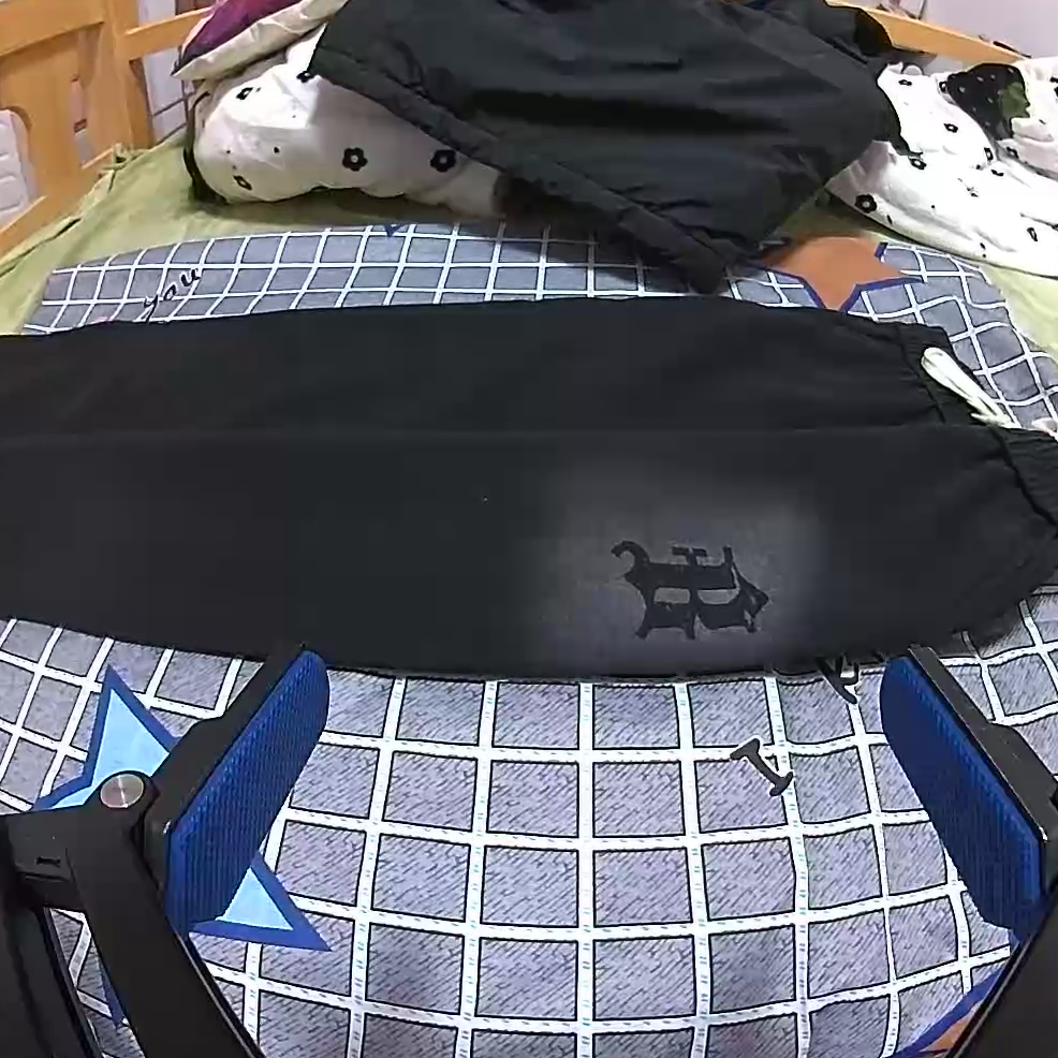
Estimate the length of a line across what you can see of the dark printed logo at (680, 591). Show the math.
Actual span ≈ 6.3 cm
Edge pixels: (634, 590), (765, 593)
Apparent span = sqrt((765 - 634)^2 + (593 - 590)^2) = 131 px
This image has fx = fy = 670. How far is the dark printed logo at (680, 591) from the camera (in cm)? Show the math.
Distance = focal length * actual span / apparent span = 670 * 6.3 / 131 = 32.2 cm
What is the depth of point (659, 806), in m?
0.24
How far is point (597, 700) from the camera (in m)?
0.28
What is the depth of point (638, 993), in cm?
18.3
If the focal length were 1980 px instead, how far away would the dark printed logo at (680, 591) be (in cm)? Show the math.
Distance = focal length * actual span / apparent span = 1980 * 6.3 / 131 = 95.2 cm
